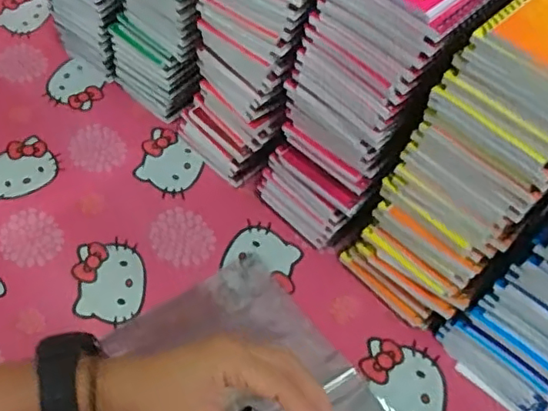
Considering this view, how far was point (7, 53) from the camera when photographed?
671 millimetres

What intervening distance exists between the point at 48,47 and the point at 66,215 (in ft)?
0.86

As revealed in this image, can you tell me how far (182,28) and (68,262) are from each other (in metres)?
0.25

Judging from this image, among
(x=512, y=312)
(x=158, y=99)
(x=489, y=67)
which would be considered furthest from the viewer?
(x=158, y=99)

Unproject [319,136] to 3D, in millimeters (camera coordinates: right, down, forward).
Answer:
(33, -59, 507)

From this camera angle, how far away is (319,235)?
0.56 m

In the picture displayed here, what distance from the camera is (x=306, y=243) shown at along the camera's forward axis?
1.929 ft

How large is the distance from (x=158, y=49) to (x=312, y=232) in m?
0.24

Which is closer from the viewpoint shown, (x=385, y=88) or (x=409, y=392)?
(x=385, y=88)

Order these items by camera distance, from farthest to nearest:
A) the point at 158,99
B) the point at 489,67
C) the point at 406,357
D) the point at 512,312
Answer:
the point at 158,99
the point at 406,357
the point at 512,312
the point at 489,67

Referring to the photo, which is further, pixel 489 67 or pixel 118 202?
pixel 118 202

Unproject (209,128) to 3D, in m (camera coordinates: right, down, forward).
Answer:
(-0.072, -0.081, 0.601)

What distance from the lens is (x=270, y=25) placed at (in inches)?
18.22

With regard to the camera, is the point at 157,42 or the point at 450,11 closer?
the point at 450,11

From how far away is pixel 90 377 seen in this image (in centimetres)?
31.4

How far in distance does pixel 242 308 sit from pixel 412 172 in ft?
0.63

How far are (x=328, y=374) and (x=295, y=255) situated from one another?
119 millimetres

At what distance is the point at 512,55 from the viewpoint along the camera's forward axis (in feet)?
1.20

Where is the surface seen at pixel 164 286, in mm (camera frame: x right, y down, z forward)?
(-108, 78, 536)

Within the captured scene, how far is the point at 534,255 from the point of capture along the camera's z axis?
42.8 cm

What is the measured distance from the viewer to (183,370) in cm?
31.3

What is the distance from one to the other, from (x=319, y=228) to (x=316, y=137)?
0.316ft

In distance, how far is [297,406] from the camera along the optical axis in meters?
0.32
